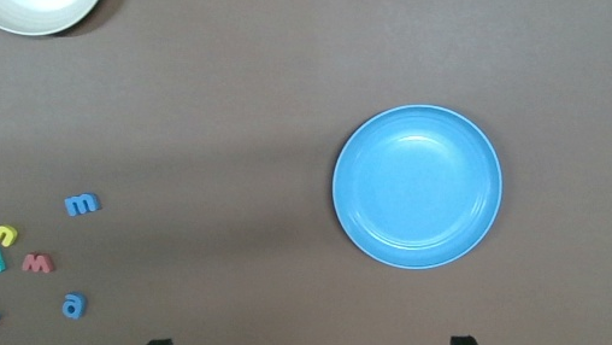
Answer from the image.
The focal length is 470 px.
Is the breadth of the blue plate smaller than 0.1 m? No.
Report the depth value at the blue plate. The camera is 0.566 m from the blue plate.
